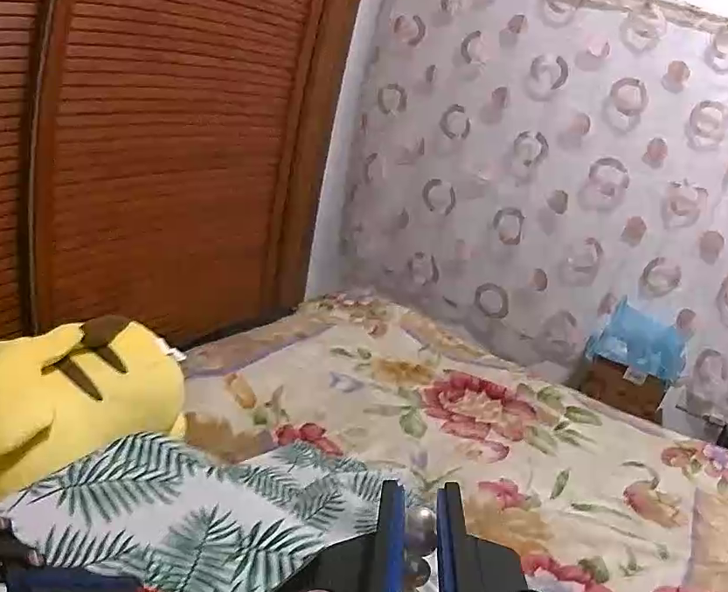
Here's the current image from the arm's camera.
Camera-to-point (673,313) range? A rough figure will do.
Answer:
182 cm.
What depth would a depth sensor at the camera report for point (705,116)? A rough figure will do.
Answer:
161 cm.
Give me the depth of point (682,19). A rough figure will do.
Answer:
156 cm.
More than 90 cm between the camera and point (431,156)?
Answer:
Yes.
